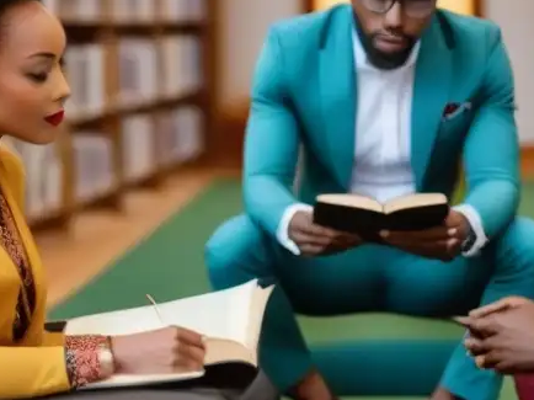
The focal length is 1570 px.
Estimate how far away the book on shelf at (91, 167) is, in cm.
727.7
